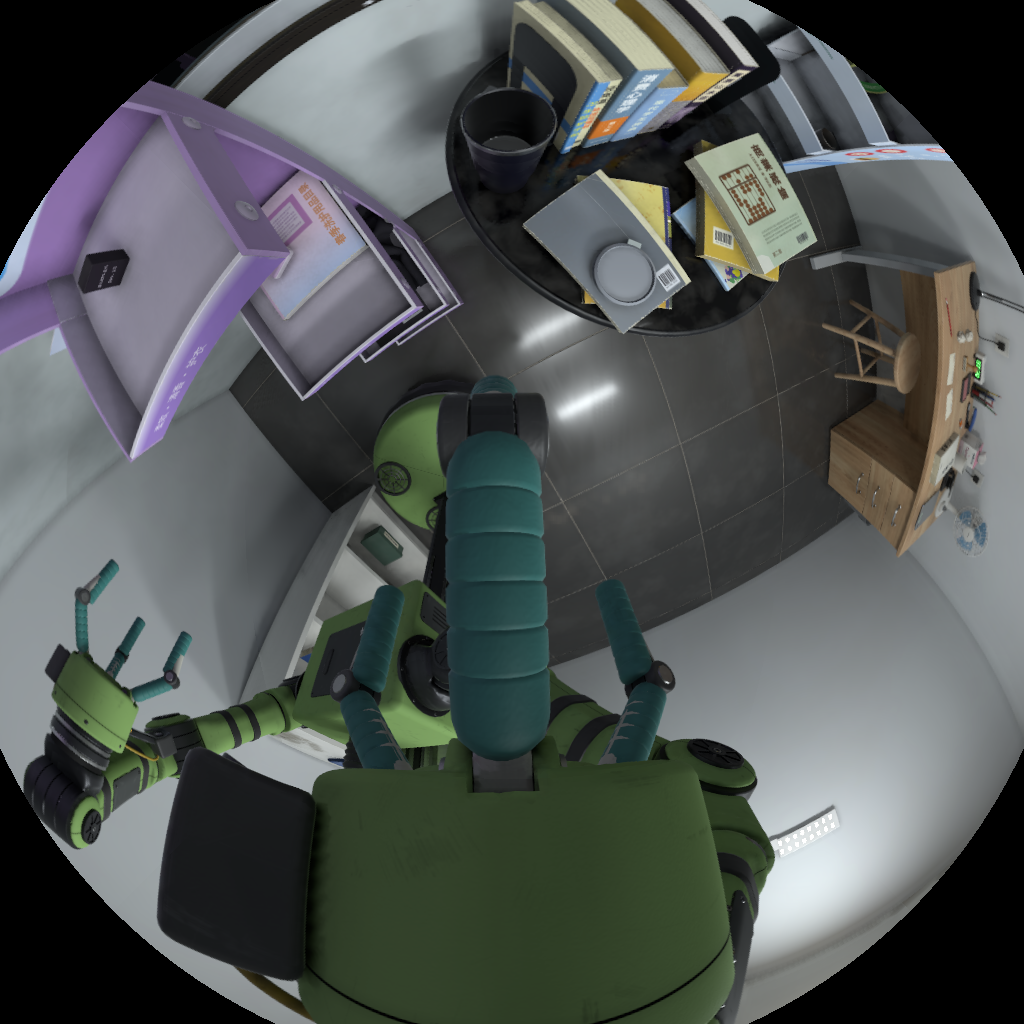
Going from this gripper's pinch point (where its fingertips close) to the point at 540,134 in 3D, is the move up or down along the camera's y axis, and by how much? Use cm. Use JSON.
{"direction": "up", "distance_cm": 45.4}

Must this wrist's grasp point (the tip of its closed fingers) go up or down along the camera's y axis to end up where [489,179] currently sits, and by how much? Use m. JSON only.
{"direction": "up", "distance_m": 0.442}

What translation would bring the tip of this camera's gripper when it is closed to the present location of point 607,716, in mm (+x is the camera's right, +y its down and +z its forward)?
(92, 174, 130)

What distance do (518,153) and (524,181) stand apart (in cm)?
15.8

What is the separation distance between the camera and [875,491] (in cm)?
101.3

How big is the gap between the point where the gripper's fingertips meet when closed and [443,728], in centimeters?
39.7

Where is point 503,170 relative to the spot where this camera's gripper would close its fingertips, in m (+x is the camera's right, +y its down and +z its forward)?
(-0.004, -0.405, 0.118)

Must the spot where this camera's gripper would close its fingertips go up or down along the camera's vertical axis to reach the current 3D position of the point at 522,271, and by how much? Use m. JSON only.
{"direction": "up", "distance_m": 0.378}

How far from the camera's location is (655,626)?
7.096 feet

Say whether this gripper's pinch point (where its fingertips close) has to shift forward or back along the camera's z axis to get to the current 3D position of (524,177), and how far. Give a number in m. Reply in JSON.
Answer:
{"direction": "forward", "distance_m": 0.154}

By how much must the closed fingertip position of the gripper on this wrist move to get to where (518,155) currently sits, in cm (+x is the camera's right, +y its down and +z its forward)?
(1.2, -37.2, 7.5)

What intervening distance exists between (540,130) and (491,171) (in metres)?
0.083

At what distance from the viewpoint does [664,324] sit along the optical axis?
0.473m

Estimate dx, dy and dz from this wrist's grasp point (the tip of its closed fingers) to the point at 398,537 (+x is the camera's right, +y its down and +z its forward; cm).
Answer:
(-51.1, 10.4, 135.3)

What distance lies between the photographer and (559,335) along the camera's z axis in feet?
3.615

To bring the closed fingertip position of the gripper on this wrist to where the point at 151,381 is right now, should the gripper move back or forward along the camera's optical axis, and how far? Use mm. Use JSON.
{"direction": "forward", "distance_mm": 35}

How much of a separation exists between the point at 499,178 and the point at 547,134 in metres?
0.094

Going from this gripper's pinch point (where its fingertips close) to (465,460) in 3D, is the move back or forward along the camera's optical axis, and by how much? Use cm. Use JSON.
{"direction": "back", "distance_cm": 8.8}

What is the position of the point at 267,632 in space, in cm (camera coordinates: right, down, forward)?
(-84.5, 41.6, 91.1)

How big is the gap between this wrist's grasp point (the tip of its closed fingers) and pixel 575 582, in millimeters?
1780
